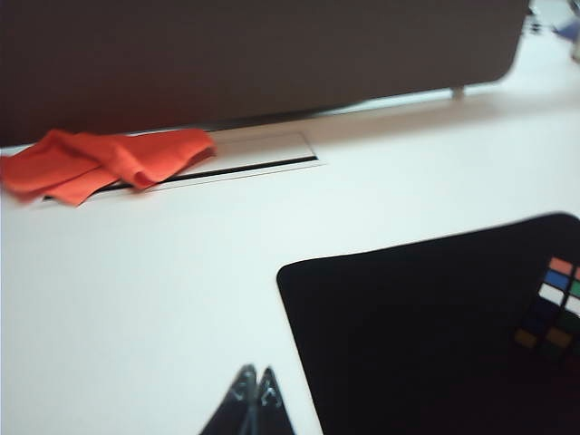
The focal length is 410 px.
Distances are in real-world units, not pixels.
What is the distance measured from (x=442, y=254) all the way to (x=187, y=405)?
11.42 inches

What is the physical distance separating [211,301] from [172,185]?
8.75 inches

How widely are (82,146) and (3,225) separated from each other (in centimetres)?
14.7

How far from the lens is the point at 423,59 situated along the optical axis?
0.695m

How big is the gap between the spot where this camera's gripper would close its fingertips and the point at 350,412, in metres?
0.245

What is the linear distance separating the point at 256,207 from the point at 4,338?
28.5cm

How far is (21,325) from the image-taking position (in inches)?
14.88

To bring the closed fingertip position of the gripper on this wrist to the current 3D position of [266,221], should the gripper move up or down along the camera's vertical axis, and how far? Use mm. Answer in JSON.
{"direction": "up", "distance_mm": 34}

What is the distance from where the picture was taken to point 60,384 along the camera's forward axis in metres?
0.332

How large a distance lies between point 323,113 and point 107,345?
52.3cm

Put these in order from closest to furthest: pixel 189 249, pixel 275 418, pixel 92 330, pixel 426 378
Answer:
pixel 275 418 → pixel 426 378 → pixel 92 330 → pixel 189 249

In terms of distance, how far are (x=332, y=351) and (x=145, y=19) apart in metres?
0.483

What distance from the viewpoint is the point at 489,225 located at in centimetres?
48.2

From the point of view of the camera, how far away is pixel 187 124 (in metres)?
0.657

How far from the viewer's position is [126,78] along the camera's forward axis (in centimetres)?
58.8

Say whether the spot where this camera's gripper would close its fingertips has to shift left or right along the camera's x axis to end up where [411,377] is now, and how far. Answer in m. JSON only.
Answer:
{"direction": "right", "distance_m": 0.100}

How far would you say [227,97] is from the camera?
25.41 inches

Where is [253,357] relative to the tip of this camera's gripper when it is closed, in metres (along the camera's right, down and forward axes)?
(-0.028, 0.080, 0.255)

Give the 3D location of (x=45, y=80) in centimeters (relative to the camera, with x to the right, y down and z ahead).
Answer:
(-34.1, -18.8, 56.0)

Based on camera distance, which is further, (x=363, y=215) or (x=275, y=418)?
(x=363, y=215)

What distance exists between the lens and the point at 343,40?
0.638 m

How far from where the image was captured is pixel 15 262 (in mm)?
445

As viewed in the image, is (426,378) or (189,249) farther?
(189,249)

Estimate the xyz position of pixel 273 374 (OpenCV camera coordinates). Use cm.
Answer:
(-2.0, 12.8, 33.7)

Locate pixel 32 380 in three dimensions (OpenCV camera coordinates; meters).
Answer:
(-0.216, 0.132, 0.335)

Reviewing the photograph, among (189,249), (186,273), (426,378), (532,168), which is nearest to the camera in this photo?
(426,378)

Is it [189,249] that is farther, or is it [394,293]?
[189,249]
